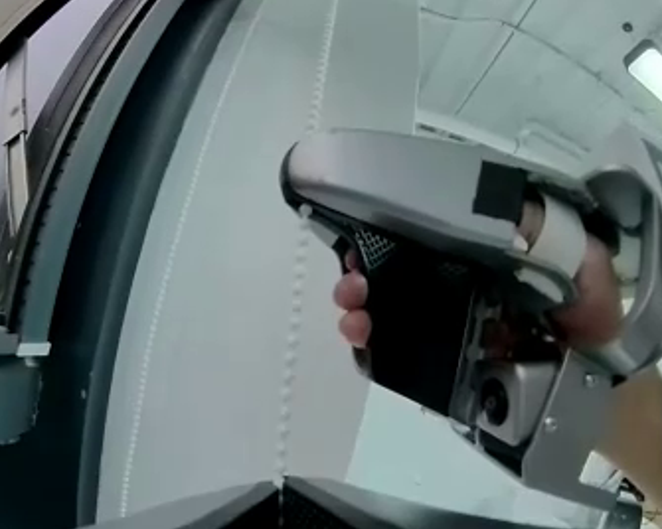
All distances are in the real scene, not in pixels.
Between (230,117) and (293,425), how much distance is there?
30.1cm

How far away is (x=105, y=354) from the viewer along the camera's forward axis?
0.628 feet

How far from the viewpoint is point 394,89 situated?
324 mm

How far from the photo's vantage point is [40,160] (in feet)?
0.682

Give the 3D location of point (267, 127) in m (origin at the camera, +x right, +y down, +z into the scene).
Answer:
(-0.058, -0.138, 0.291)

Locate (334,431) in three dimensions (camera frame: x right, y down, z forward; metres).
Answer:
(0.008, 0.135, 0.219)

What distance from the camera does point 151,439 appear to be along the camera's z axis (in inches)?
7.71

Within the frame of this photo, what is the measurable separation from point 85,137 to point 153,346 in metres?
0.186

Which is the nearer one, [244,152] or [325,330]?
[325,330]

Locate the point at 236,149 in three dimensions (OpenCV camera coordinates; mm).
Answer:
(-87, -115, 281)

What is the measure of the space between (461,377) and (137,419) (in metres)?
0.254

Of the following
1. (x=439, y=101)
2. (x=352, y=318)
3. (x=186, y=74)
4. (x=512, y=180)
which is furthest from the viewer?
(x=439, y=101)

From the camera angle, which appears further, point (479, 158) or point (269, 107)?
point (269, 107)

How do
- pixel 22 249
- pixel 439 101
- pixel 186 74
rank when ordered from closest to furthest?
pixel 22 249, pixel 186 74, pixel 439 101

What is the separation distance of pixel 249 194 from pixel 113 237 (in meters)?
0.125

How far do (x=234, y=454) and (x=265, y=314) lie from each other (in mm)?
124

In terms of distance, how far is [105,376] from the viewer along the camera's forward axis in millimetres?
191

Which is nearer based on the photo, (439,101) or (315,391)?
(315,391)

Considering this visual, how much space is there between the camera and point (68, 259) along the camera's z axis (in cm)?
19.6

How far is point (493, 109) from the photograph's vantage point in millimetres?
1818

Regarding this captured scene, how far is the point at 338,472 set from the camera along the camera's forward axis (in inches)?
8.23

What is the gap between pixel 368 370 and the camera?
0.428ft
